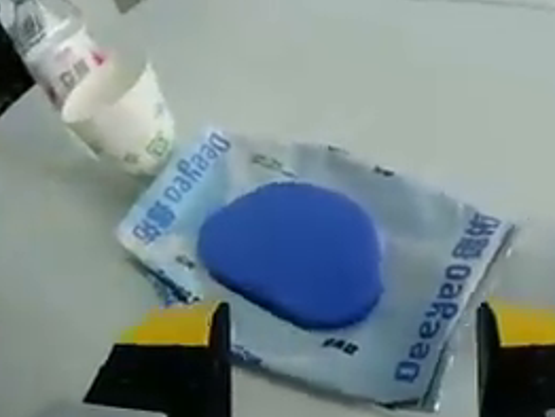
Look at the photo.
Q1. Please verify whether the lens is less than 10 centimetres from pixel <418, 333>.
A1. nope

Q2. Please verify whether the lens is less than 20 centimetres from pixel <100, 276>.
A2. nope

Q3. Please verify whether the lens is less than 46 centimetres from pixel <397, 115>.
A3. yep

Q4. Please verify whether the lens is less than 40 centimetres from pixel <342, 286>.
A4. yep

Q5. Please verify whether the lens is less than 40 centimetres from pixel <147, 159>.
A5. yep

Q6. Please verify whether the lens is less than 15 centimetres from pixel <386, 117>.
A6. nope

